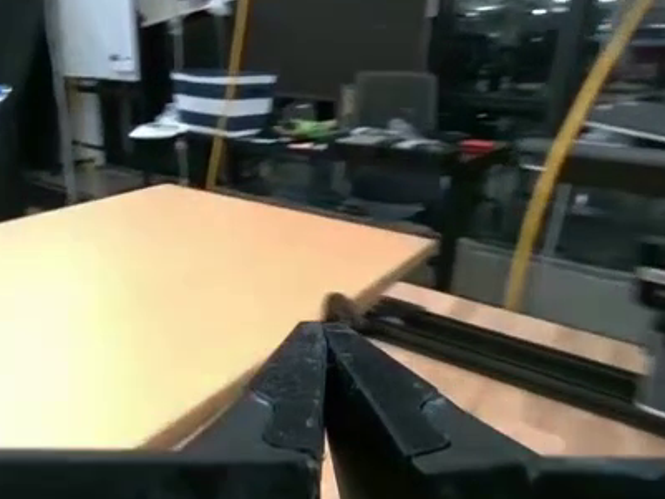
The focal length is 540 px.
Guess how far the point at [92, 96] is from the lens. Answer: 3.9 meters
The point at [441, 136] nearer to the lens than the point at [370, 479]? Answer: no
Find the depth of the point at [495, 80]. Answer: 3.3 meters
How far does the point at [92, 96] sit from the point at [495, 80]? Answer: 2.8 meters
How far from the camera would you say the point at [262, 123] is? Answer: 2.4 meters
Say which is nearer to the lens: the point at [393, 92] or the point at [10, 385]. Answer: the point at [10, 385]
